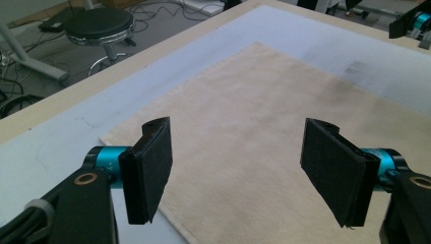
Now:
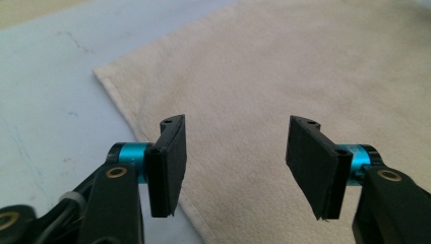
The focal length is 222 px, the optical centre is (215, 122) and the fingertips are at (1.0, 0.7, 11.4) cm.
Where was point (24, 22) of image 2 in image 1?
[54, 116]
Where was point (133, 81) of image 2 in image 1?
[123, 140]
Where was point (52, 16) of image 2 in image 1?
[70, 109]
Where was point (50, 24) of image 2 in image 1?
[70, 114]
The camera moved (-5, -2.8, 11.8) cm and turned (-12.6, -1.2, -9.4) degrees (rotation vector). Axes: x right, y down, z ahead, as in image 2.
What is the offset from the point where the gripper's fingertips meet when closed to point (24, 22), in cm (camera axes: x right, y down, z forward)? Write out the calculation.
In image 1: (54, 116)
Lens distortion: small
Corrected for the turn = (54, 116) rotated by (12.6, 1.2, 9.4) degrees = (61, 40)
Parallax in x = 61 − 24 = 37 px
Pixels from centre = 61 − 215 = -154 px
Depth = (focal length × move right − pixels from centre × move ahead) ÷ parallax = (222 × (-5) − (-154) × 11.8) ÷ 37 = (-1110 − (-1817.2)) ÷ 37 = 707.2 ÷ 37 = 19.1 cm
Right of the camera ≈ -16.6 cm
Down from the camera ≈ -8.7 cm
From the fingertips = (right, down, depth) − fingertips = (-16.6, -8.7, 19.1) − (1.0, 0.7, 11.4) = (-17.6, -9.4, 7.7) cm
Would closing now pinch that exact spot? no
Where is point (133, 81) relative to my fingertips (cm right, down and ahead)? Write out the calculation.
In image 1: (123, 140)
Lens distortion: small
Corrected for the turn = (123, 140) rotated by (12.6, 1.2, 9.4) degrees = (129, 76)
Parallax in y = 76 − 81 = -5 px, too small to triangulate
Estimated depth ≈ 17.6 cm
Right of the camera = (x − centre x) × depth ÷ focal length = (133 − 215) × 17.6 ÷ 222 = -6.5 cm
Down from the camera = (y − centre y) × depth ÷ focal length = (81 − 122) × 17.6 ÷ 222 = -3.3 cm
From the fingertips = (right, down, depth) − fingertips = (-6.5, -3.3, 17.6) − (1.0, 0.7, 11.4) = (-7.5, -4.0, 6.2) cm
Would closing now pinch that exact spot? no
